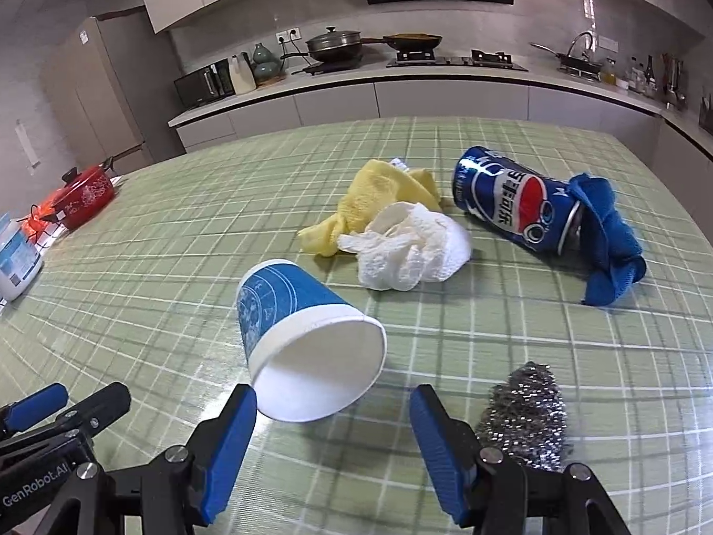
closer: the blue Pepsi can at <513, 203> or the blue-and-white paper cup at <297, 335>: blue-and-white paper cup
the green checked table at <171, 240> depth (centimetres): 36
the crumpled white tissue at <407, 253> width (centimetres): 8
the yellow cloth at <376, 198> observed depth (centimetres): 23
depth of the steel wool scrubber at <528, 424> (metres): 0.11
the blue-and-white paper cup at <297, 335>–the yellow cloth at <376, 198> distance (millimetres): 151
